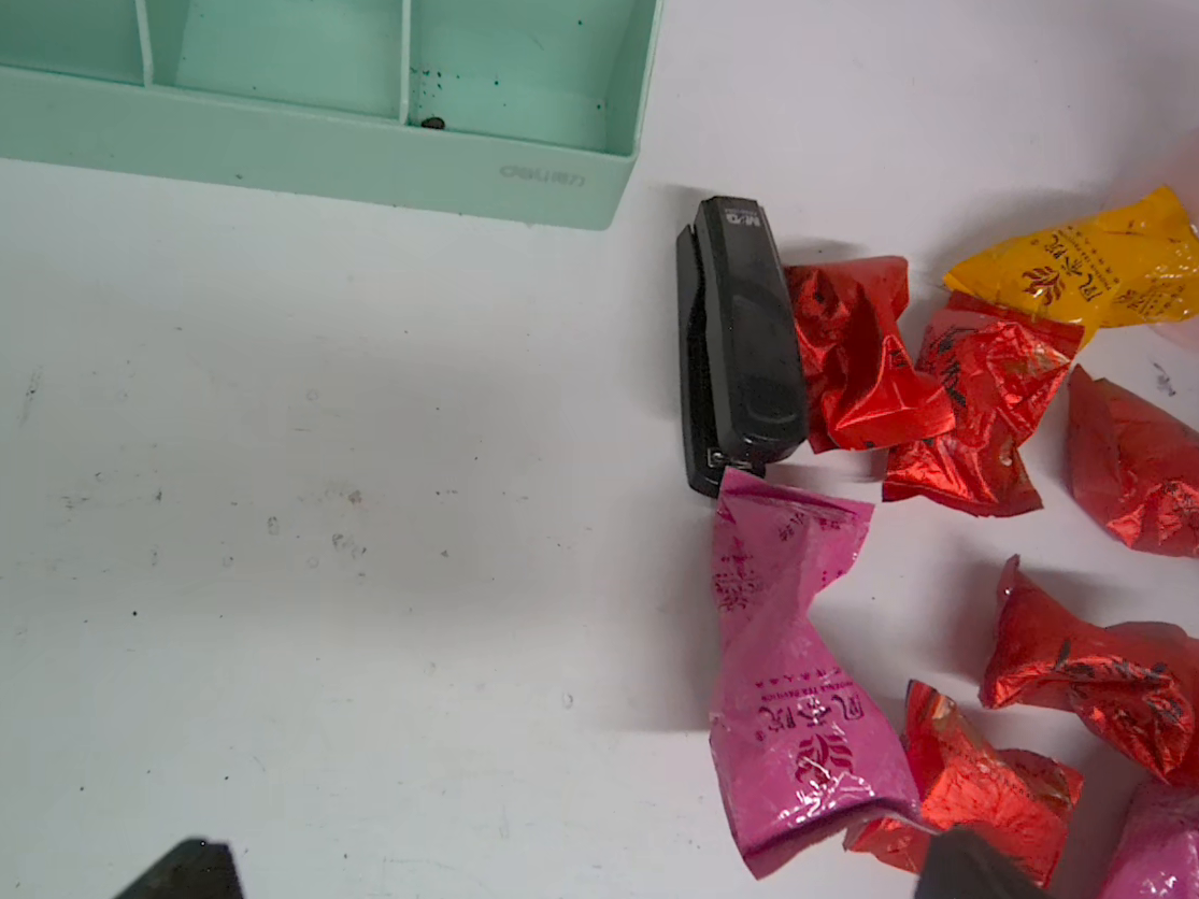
1. What is the longest measurement of the black stapler near (742,371)? Roughly is fine.
100 mm.
2. What's the camera depth reading for the black stapler near (742,371)? Roughly is fine.
245 mm.
